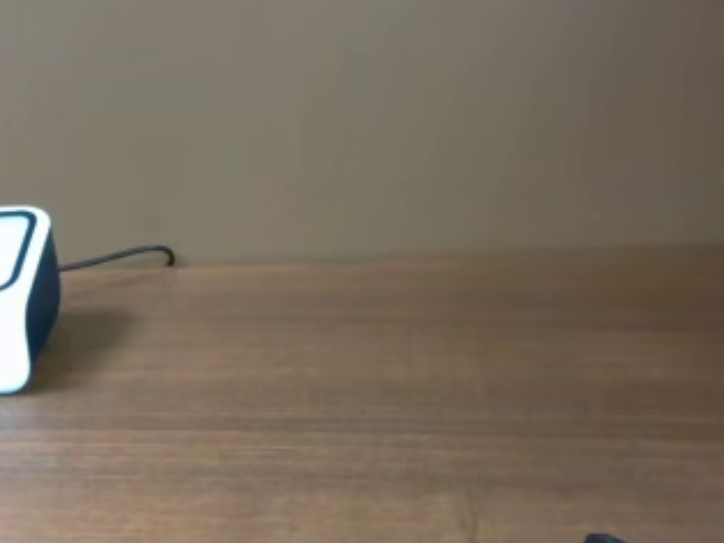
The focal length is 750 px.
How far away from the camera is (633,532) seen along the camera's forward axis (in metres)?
0.359

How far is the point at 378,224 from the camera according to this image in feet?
2.081

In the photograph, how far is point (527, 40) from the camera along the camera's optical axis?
0.584m

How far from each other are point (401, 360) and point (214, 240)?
21.6 centimetres

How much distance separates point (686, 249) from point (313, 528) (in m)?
0.427

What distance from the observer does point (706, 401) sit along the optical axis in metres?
0.458

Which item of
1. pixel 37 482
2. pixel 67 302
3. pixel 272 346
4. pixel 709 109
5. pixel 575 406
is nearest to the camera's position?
pixel 37 482

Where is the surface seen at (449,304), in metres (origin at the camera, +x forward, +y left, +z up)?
(0.563, -0.060, -0.025)

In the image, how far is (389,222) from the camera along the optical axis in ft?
2.085

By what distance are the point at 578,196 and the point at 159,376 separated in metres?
0.366

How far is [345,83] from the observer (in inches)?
22.99

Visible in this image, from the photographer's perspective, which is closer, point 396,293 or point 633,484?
point 633,484

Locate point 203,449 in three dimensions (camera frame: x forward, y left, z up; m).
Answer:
(0.403, 0.088, -0.099)

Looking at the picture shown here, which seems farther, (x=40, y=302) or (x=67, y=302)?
(x=67, y=302)

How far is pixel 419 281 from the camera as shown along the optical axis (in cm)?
60.0

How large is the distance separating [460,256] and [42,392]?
0.354m

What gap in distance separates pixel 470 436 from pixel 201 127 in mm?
321

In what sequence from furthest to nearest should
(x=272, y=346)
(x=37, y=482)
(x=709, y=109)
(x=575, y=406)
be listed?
(x=709, y=109) → (x=272, y=346) → (x=575, y=406) → (x=37, y=482)

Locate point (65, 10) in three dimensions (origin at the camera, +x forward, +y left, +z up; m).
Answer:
(0.538, 0.224, 0.199)

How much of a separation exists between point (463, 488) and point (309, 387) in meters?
0.121

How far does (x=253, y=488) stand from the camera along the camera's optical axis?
14.84 inches

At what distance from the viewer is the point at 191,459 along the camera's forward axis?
397 mm

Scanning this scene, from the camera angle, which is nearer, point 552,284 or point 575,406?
point 575,406
